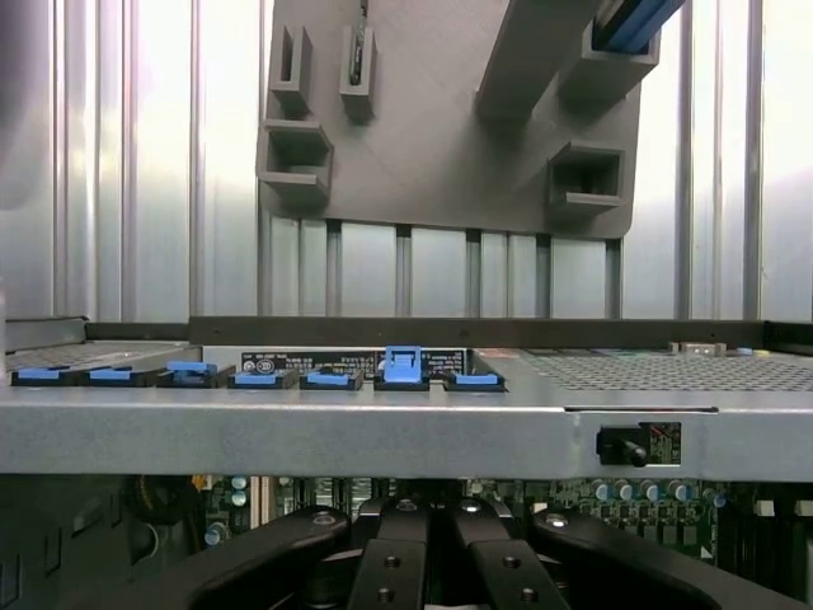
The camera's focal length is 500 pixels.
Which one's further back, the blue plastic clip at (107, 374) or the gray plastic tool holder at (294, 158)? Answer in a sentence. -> Of the blue plastic clip at (107, 374) and the gray plastic tool holder at (294, 158), the more remote from the camera is the gray plastic tool holder.
